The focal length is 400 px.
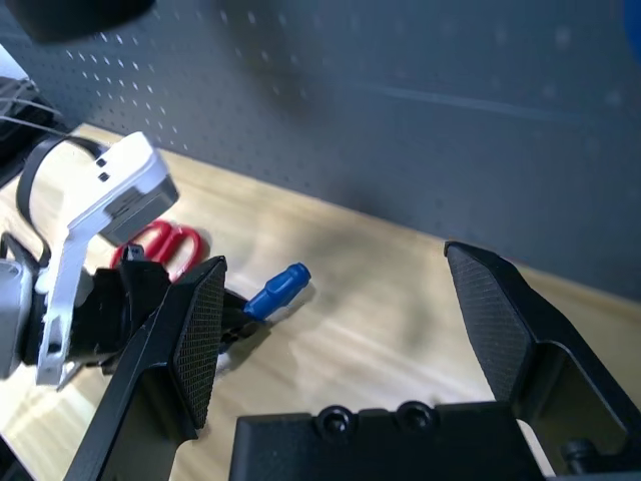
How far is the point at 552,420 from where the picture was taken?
82 mm

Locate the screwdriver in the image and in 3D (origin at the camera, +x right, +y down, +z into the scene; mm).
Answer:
(279, 290), at (-26, 37, 293)

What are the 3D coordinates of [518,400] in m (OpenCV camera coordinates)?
(0.046, 0.036, 0.088)

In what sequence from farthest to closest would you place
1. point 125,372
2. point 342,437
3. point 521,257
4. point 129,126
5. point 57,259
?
point 129,126, point 521,257, point 57,259, point 125,372, point 342,437

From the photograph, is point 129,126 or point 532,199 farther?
point 129,126

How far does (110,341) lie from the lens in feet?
0.73

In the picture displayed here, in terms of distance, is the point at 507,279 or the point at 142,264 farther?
the point at 142,264

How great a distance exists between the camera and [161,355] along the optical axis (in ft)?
0.30

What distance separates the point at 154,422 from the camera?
0.09 metres

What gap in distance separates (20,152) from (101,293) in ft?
2.18

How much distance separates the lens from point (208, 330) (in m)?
0.11

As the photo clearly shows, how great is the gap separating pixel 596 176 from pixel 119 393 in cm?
22.9

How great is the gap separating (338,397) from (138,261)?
6.35 inches

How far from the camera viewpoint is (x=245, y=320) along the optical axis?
0.28 meters

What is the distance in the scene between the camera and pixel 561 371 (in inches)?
3.07

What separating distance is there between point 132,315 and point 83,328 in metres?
0.03

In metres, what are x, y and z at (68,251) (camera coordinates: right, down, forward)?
(-0.120, 0.005, 0.189)

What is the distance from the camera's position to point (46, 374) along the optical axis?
206mm
